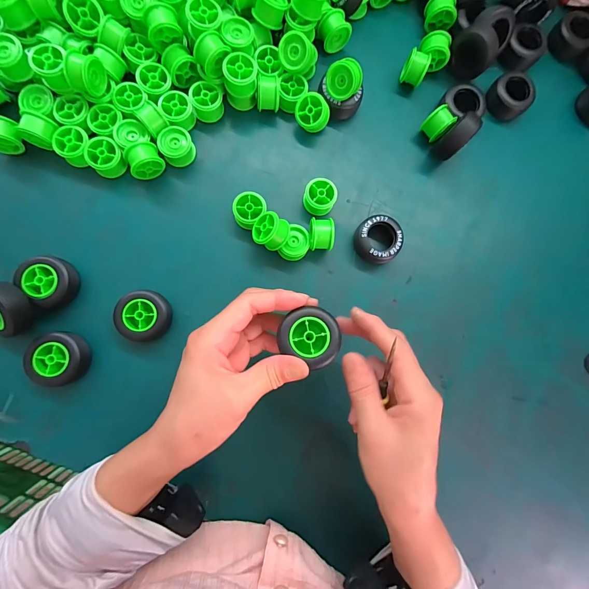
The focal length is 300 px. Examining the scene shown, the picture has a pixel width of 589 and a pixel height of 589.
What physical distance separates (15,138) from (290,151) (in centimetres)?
27.7

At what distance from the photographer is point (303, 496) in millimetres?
296

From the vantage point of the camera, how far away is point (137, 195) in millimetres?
330

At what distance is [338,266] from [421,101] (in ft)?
0.736

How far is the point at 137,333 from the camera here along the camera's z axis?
0.286 meters

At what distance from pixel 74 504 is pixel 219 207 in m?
0.278

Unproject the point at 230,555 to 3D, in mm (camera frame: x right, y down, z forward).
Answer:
(-57, 231, 269)

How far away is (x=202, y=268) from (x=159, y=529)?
0.225m

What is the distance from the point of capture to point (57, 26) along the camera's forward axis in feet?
0.992

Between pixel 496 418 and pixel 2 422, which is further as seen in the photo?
pixel 496 418

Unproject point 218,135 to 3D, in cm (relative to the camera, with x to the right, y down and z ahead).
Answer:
(-8.6, -17.8, 34.0)

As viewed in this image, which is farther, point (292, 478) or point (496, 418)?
point (496, 418)

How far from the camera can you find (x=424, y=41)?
1.141ft

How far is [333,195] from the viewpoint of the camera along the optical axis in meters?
0.318

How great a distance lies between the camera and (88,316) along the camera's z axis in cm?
30.3

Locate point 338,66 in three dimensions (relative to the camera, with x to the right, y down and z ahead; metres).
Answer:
(0.045, -0.233, 0.310)

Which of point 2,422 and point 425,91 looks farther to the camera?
point 425,91

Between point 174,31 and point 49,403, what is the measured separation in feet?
1.252

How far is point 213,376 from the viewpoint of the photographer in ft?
0.681

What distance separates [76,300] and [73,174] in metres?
0.137

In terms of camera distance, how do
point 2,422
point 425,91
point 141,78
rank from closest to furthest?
point 2,422 < point 141,78 < point 425,91

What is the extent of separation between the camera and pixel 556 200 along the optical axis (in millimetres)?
372

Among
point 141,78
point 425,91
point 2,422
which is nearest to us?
point 2,422
